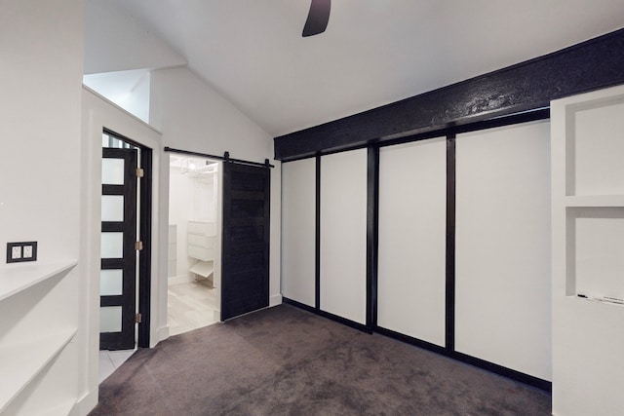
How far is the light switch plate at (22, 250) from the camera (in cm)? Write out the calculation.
Opposite edges: (6, 253), (37, 251)
Physical span ~ 18.1 cm
Span in pixels = sqrt((37 - 6)**2 + (253 - 251)**2) = 31 px
Focal length ~ 270 px
Distance from the camera = focal length * physical span / span in pixels = 270 * 18.1 / 31 = 157.6 cm
